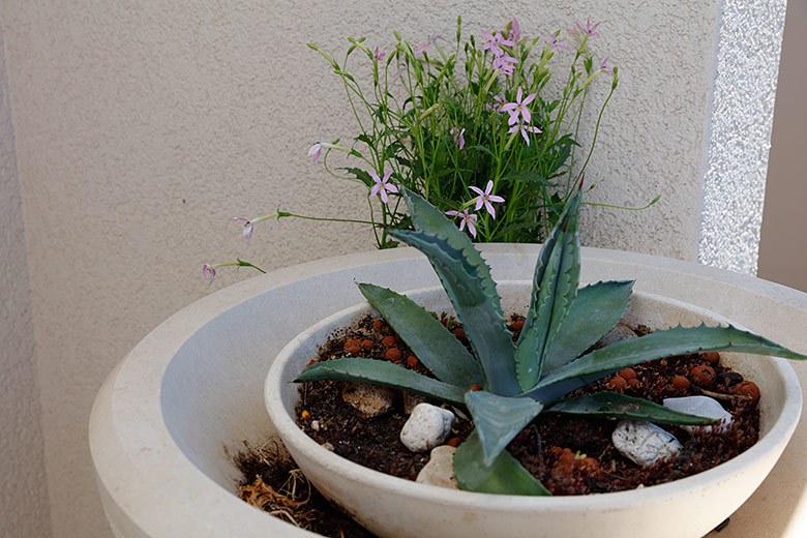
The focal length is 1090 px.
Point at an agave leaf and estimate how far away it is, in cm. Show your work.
Position in the image: (550, 293)
Endpoints: (524, 388), (577, 191)
Size in the image = sqrt((577 - 524)^2 + (388 - 191)^2) = 204 px
Actual size: about 12.3 cm
Distance = focal length * actual size / size in the image = 1090 * 12.3 / 204 = 65.7 cm
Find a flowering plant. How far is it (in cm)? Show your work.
Position in the image: (466, 129)
Endpoints: (205, 266), (615, 89)
Size in the image = sqrt((615 - 205)^2 + (266 - 89)^2) = 447 px
Actual size: about 38.9 cm
Distance = focal length * actual size / size in the image = 1090 * 38.9 / 447 = 94.9 cm
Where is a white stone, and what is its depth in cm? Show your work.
Position in the image: (645, 442)
Endpoints: (611, 435), (679, 451)
Size in the image = sqrt((679 - 611)^2 + (451 - 435)^2) = 70 px
Actual size: about 4.0 cm
Distance = focal length * actual size / size in the image = 1090 * 4.0 / 70 = 62.3 cm
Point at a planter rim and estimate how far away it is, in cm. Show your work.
Position in the image: (512, 500)
Endpoints: (276, 425), (785, 442)
Size in the image = sqrt((785 - 276)^2 + (442 - 425)^2) = 509 px
Actual size: about 27.1 cm
Distance = focal length * actual size / size in the image = 1090 * 27.1 / 509 = 58.0 cm
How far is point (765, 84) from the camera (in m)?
1.05
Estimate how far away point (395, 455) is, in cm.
65.7
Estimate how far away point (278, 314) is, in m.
0.82
